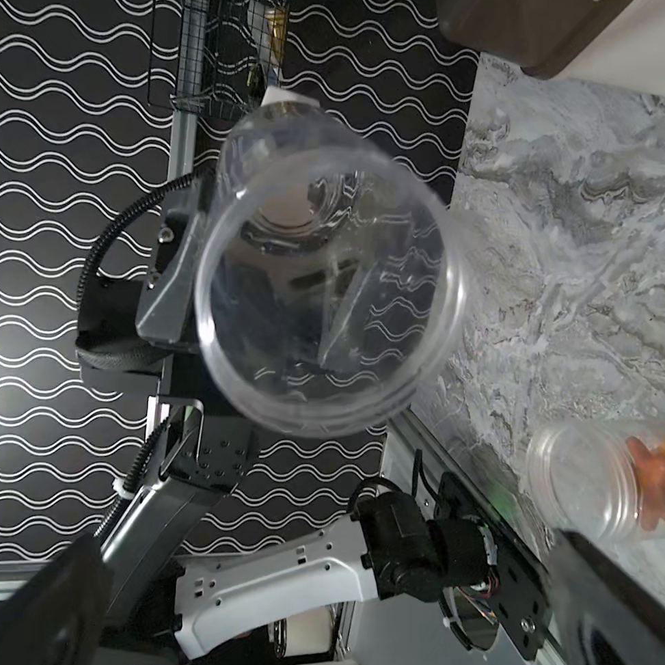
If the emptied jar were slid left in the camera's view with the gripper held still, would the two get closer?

yes

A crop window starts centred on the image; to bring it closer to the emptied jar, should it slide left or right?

right

